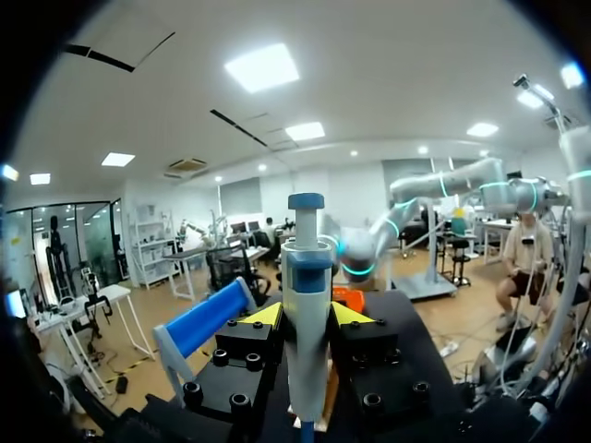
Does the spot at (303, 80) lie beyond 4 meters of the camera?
No
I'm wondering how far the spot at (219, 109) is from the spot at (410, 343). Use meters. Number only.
2.80
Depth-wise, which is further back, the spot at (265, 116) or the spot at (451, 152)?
spot at (451, 152)
